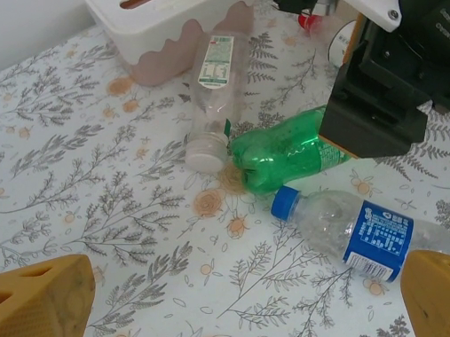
To close the gap between the white cap located at [205, 152] and the blue cap located at [286, 198] by moving only the blue cap located at [286, 198], which way should the arm slide it in the image, right or left?
left

Which side of the white cap located at [205, 152] is the inner side, facing the blue cap located at [286, 198], in the image, left or right?
right

